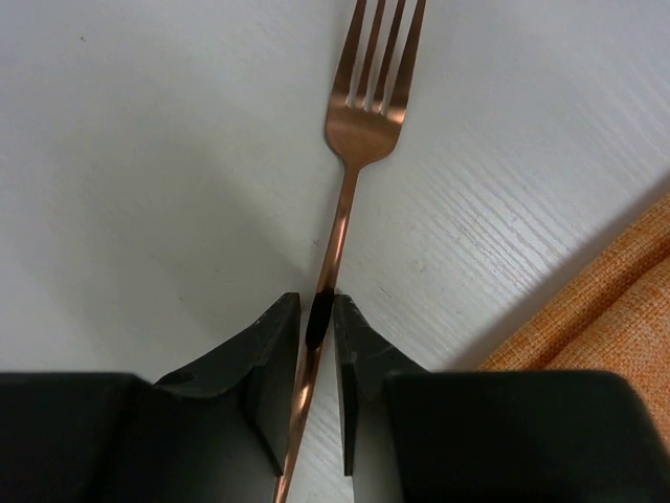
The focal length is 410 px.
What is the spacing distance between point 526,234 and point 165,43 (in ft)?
0.468

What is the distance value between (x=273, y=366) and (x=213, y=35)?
117 millimetres

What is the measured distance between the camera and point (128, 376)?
33mm

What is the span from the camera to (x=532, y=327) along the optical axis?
138mm

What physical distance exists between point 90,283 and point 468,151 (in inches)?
5.71

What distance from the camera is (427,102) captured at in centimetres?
14.0

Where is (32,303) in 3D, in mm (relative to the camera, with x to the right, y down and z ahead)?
(-115, 17, 152)

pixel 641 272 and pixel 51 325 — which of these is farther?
pixel 51 325

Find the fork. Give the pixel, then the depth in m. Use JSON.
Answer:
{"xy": [361, 115], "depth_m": 0.140}

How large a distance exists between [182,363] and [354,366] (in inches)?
3.77

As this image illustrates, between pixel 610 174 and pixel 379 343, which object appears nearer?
pixel 379 343

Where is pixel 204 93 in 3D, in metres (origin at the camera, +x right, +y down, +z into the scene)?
(-0.047, -0.057, 0.142)

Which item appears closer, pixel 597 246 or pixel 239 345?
pixel 239 345

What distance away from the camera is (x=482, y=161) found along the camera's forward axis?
0.142 metres

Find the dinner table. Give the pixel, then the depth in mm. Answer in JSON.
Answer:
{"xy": [157, 157], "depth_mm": 145}

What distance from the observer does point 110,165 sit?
0.146m

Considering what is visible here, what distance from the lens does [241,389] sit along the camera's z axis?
67mm

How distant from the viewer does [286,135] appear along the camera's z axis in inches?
5.63

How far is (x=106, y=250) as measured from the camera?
5.88 inches
